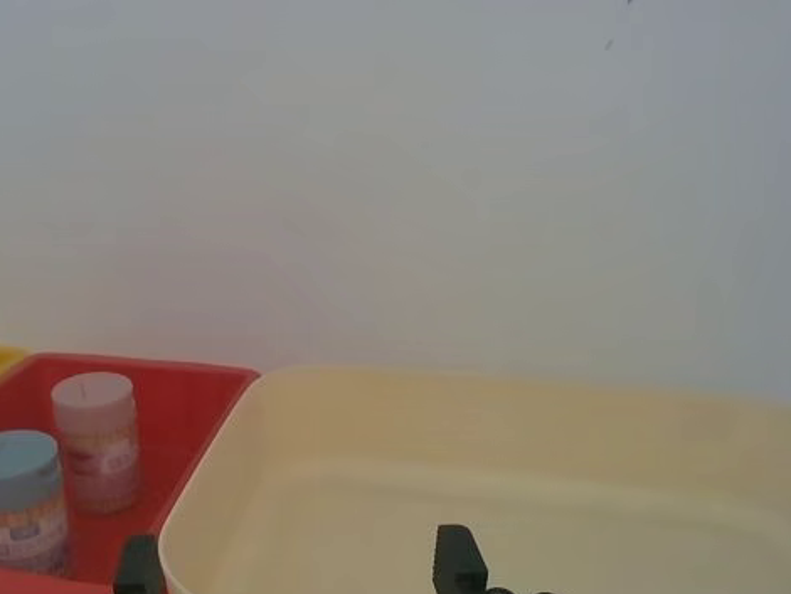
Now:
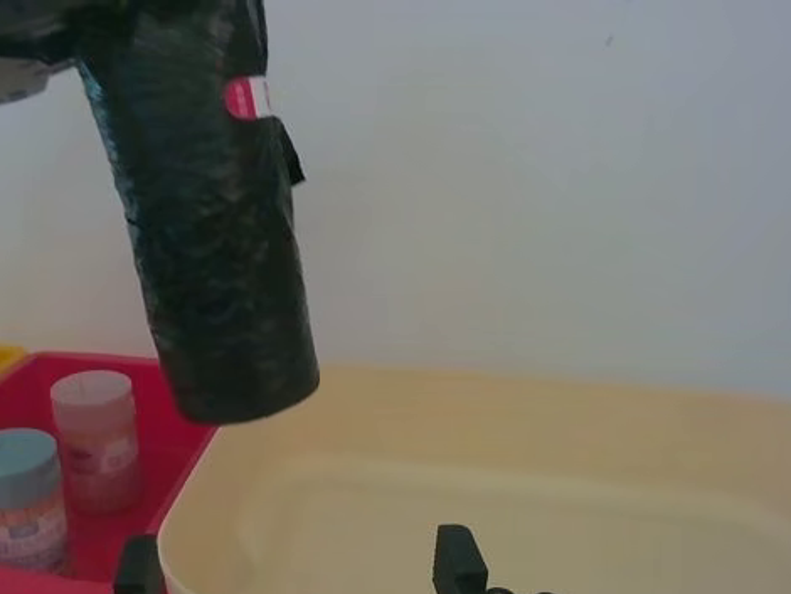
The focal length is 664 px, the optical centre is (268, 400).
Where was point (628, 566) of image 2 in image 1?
[627, 567]
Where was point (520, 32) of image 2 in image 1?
[520, 36]
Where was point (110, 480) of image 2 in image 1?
[110, 481]
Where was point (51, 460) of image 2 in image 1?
[52, 461]
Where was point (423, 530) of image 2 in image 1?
[422, 531]
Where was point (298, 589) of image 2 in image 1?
[298, 591]
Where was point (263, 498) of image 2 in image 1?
[263, 500]
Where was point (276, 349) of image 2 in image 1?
moved
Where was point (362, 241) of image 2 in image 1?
[362, 243]
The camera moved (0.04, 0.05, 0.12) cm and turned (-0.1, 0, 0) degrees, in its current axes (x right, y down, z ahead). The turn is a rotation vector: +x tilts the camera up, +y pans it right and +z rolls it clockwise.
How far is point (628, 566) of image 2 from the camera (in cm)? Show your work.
In image 1: (627, 567)
Lens distortion: small
Without the rotation = (627, 567) rotated by (0.1, 0, 0) degrees = (627, 566)
Shift in x = 627 - 628 = -1 px, too small to triangulate
Estimated depth ≈ 38.0 cm
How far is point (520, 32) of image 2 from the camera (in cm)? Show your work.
In image 1: (520, 36)
Lens distortion: small
Without the rotation = (520, 36) rotated by (0.1, 0, 0) degrees = (520, 34)
Shift in y = 34 - 32 = 2 px, too small to triangulate
Estimated depth ≈ 40.7 cm
